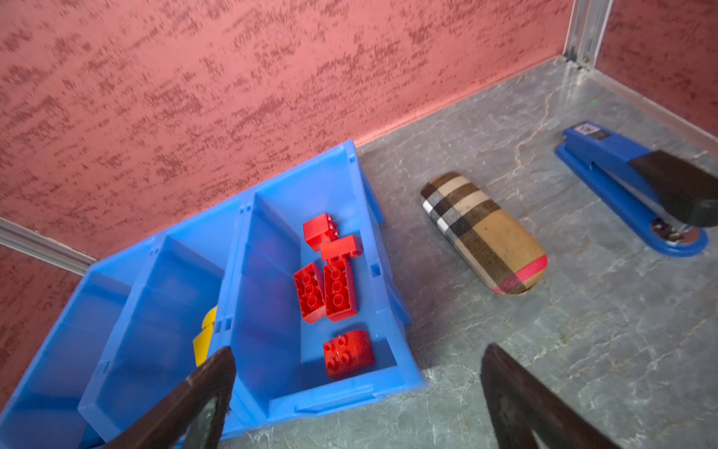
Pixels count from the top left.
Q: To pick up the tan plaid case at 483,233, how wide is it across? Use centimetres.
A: 6.1 cm wide.
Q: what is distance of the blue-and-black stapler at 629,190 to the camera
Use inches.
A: The camera is 9.5 in from the blue-and-black stapler at 629,190.
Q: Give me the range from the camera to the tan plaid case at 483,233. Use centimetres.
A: Roughly 26.0 cm.
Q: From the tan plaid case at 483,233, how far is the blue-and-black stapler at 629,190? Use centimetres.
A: About 13.9 cm, straight-line.
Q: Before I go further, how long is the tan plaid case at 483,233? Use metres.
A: Around 0.154 m, longest side.
